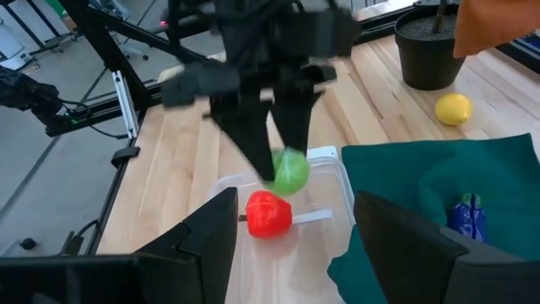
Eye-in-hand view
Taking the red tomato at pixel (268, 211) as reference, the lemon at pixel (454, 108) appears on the right side in the photo.
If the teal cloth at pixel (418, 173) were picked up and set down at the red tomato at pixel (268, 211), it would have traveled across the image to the left.
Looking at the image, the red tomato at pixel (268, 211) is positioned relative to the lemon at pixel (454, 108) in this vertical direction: down.
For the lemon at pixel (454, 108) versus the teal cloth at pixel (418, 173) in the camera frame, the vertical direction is up.
